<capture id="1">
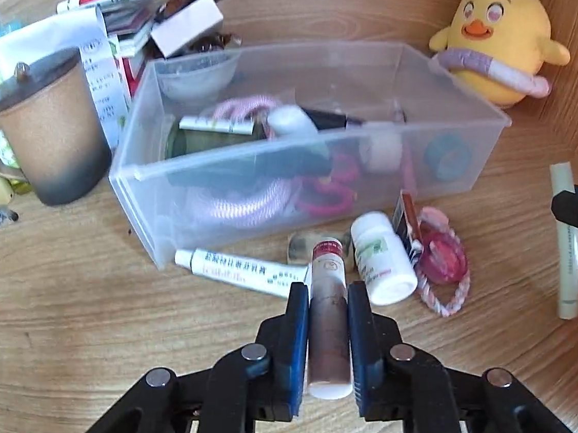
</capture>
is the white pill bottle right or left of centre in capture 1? right
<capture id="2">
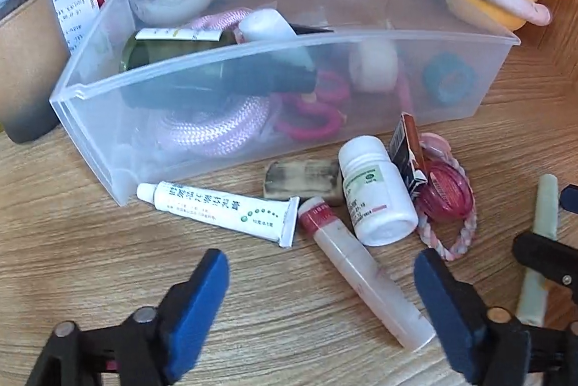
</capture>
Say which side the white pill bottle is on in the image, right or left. right
